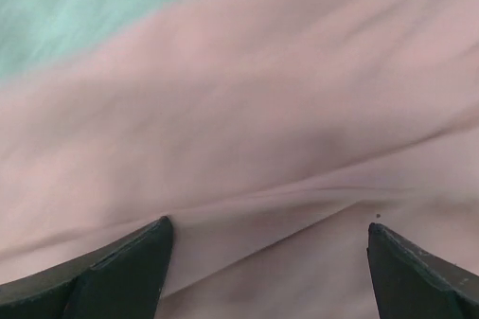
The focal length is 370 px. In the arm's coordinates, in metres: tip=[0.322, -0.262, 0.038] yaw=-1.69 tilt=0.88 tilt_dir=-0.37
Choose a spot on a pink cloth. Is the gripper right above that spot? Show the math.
Pink cloth: at (320, 96)
Where the gripper would land: (259, 224)
Offset right in the image ≈ 0.030 m
Offset up in the image ≈ 0.060 m
Image right, in the arm's axes = (cos(yaw), sin(yaw)) = (cos(-1.69), sin(-1.69)) = (-0.119, -0.993)
Image up, in the arm's axes = (-sin(yaw), cos(yaw)) = (0.993, -0.119)
Move = offset right × image right + offset up × image up = 0.030 × (-0.119, -0.993) + 0.060 × (0.993, -0.119) = (0.056, -0.037) m
Goal = tip + move = (0.322, -0.262) + (0.056, -0.037) = (0.378, -0.299) m
Length of the move = √(0.056² + (-0.037)²) = 0.067 m
Lined up (within 0.02 m)? 0.067 ≥ 0.02, so no
